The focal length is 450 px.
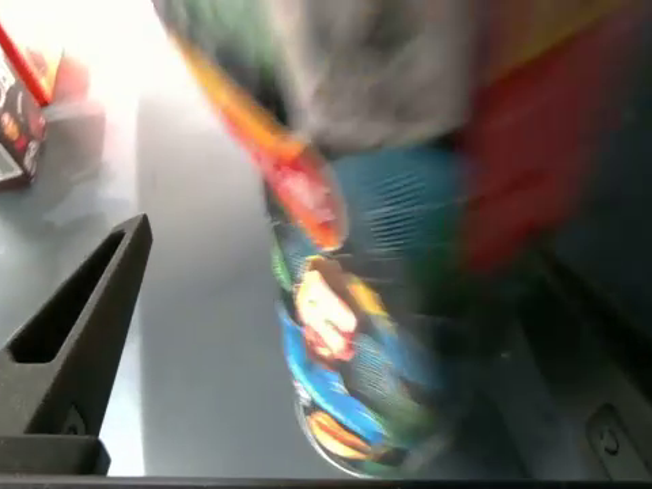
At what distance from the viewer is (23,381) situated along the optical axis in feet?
0.222

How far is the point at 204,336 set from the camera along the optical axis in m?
0.226

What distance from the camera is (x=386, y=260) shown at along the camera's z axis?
80mm

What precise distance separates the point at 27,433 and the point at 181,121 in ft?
0.994

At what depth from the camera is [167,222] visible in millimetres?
271

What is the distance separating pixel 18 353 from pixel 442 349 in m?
0.083

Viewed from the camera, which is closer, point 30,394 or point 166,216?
point 30,394

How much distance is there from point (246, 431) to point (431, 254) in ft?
0.495

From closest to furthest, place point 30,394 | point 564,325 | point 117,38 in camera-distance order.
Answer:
point 30,394 < point 564,325 < point 117,38

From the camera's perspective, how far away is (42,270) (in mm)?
238

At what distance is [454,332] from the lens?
0.313 feet

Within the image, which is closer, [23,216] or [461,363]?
[461,363]

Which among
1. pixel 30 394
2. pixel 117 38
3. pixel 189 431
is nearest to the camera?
pixel 30 394

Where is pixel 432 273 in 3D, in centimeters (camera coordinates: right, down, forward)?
(1.9, 0.5, 8.2)

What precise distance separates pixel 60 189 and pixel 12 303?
0.090 metres

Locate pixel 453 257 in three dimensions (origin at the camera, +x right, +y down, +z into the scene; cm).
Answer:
(2.2, 0.2, 8.0)

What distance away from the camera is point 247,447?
18.9cm

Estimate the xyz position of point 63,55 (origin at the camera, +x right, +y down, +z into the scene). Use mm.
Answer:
(-250, -180, 400)

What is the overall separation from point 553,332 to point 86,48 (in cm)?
46.5

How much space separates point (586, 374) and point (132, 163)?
296mm

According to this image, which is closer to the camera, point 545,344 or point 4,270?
point 545,344

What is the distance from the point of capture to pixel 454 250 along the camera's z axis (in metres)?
0.079

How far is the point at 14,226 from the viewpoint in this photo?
10.23 inches
